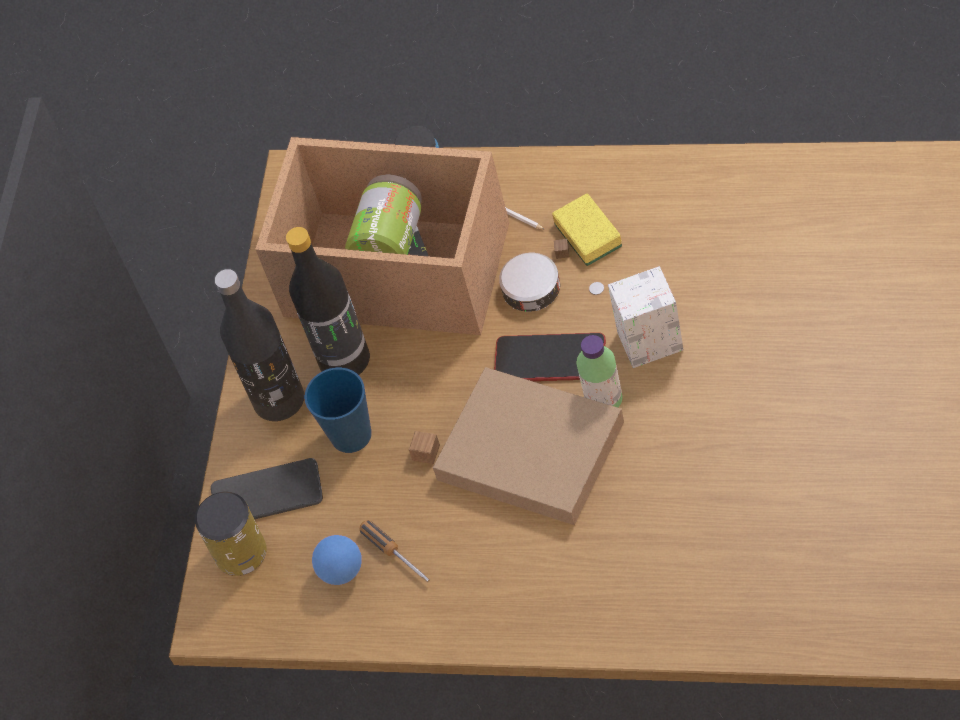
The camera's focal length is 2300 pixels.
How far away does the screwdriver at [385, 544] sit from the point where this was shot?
10.2 feet
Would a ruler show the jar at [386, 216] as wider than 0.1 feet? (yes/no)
yes
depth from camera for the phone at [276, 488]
10.5 feet
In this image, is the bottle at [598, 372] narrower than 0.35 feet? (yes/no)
yes
